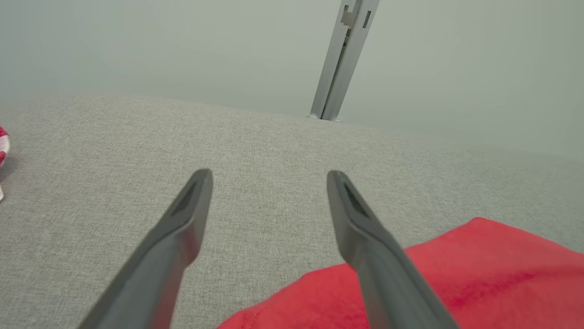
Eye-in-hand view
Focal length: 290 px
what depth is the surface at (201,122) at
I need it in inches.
13.9in
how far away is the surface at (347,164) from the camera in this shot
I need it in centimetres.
34.1cm
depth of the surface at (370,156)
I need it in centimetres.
37.0cm
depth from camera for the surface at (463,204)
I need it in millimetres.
329mm
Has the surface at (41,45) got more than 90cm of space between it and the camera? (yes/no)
No
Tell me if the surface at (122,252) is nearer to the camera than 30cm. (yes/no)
Yes
